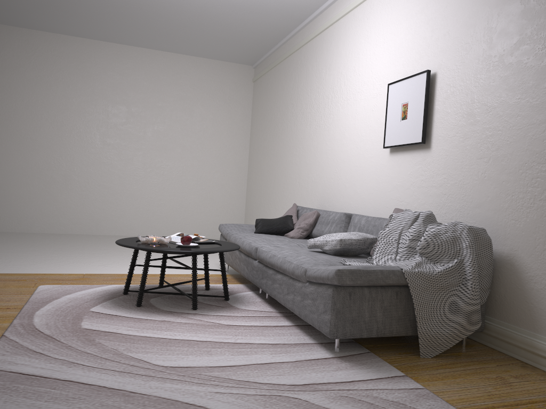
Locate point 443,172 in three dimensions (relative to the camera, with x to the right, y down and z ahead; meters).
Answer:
(1.13, -0.24, 3.52)

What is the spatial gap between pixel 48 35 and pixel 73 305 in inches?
234

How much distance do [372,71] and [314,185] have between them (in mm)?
1671

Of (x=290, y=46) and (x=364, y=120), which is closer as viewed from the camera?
(x=364, y=120)

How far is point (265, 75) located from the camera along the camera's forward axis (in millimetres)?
8048

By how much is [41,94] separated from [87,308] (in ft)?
18.4

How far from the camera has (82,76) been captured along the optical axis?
25.3 ft

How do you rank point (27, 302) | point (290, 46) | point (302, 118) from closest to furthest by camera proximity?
point (27, 302), point (302, 118), point (290, 46)

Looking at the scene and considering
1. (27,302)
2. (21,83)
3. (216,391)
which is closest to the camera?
(216,391)

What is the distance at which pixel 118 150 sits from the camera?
26.1ft

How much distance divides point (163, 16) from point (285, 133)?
7.58ft

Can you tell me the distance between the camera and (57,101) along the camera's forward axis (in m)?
7.61

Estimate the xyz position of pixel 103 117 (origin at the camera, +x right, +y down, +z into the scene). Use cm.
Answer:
(-313, -146, 786)

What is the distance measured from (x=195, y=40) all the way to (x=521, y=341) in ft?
21.2

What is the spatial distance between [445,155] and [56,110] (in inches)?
257

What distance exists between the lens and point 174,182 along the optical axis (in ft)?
27.3

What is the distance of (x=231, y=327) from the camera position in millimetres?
2982

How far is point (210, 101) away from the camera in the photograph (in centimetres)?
846

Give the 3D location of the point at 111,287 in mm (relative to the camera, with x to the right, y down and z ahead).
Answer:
(-1489, 681, 3905)

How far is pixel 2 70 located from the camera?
24.0ft

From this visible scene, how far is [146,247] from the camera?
3.29 metres

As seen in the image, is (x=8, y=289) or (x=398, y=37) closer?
(x=8, y=289)

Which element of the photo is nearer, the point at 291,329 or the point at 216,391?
the point at 216,391
